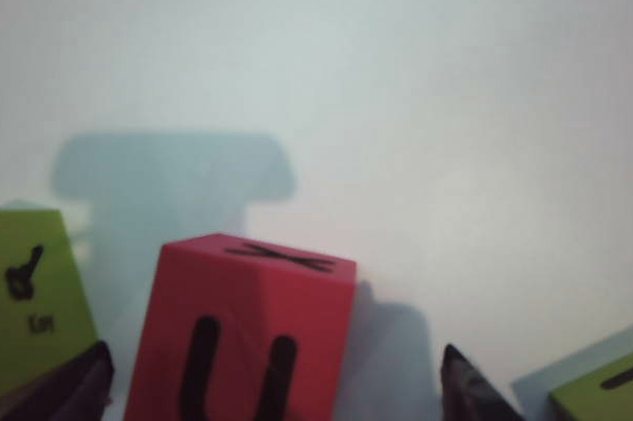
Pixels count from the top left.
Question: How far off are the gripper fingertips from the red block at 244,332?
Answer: Approximately 0.016 m.

